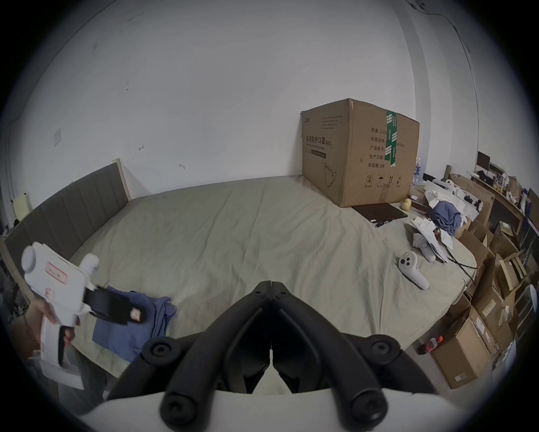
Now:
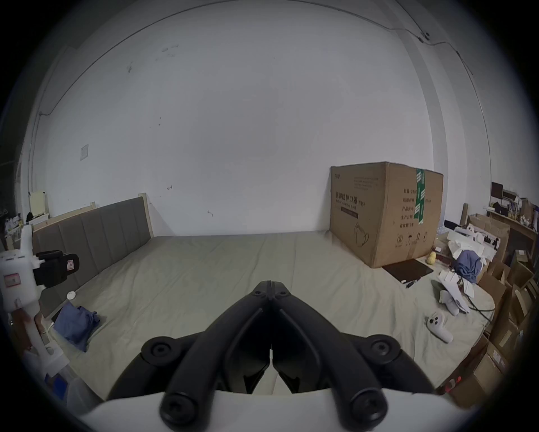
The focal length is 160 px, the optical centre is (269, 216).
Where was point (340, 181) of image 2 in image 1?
[309, 124]
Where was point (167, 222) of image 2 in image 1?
[142, 182]
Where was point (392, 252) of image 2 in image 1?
[362, 192]
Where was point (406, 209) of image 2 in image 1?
[375, 148]
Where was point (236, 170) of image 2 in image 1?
[204, 120]
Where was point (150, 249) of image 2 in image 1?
[127, 210]
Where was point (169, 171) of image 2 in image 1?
[139, 132]
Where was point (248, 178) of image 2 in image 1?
[216, 127]
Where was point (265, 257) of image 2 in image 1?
[233, 199]
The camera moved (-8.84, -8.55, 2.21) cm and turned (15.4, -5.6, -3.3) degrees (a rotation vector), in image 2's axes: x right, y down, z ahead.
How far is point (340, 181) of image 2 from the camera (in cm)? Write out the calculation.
Match in image 1: (309, 124)
Lens distortion: too large to triangulate
Estimated depth ≈ 99.2 cm
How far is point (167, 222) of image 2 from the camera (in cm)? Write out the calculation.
Match in image 1: (142, 182)
Lens distortion: too large to triangulate
Estimated depth ≈ 116.3 cm
